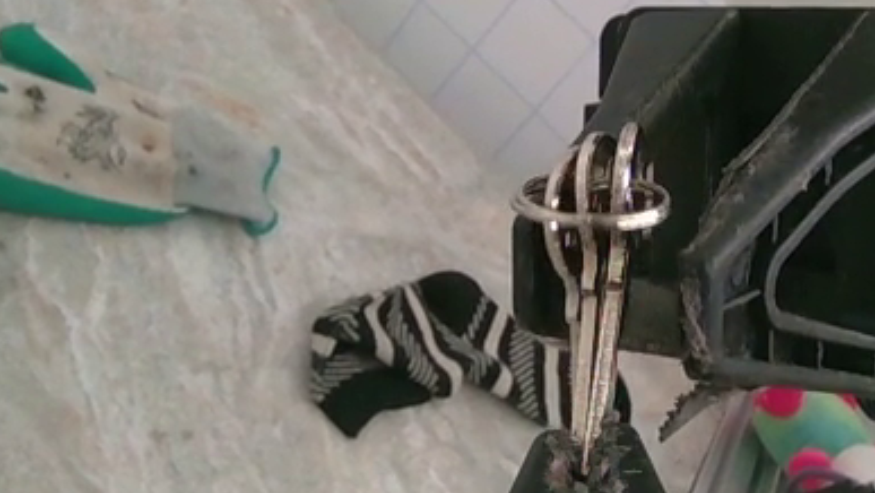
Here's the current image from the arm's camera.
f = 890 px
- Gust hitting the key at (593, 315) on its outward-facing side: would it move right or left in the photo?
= left
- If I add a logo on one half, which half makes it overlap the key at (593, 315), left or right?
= right
